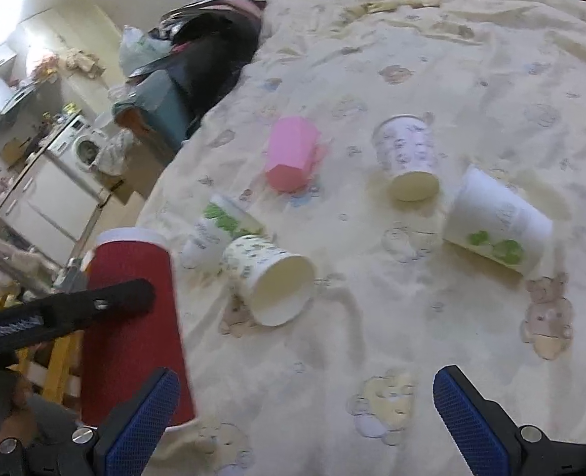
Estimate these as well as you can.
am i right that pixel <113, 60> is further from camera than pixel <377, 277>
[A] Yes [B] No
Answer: [A]
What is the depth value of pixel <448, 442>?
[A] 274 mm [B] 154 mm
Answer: [B]
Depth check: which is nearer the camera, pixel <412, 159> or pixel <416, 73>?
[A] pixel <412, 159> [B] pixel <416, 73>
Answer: [A]
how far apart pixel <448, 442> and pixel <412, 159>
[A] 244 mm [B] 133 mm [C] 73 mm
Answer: [A]
